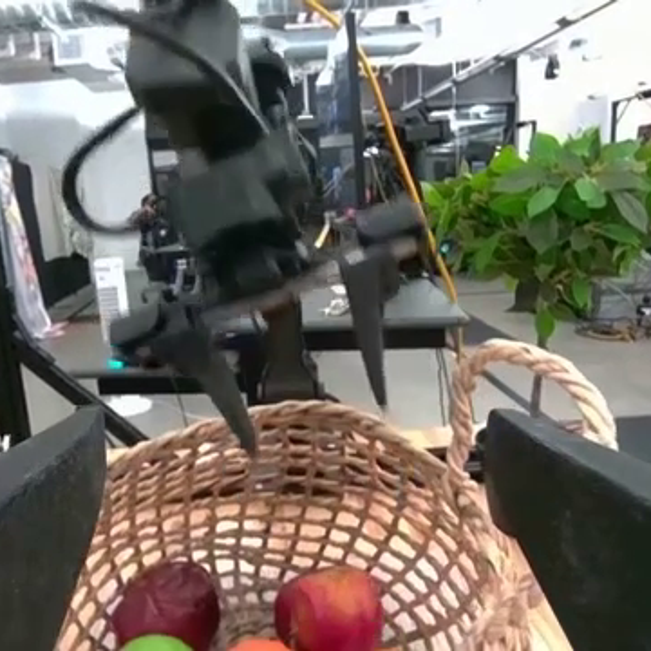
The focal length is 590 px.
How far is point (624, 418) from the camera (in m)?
2.917
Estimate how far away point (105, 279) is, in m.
3.503
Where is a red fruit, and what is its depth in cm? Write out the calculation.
Location: (330, 606)
Endpoints: (275, 609), (382, 609)
Apparent span = 382 - 275 = 107 px
Physical span ≈ 8.3 cm
Depth = focal length · physical span / apparent span = 590 · 8.3 / 107 = 45.8 cm
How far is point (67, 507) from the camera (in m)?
0.086
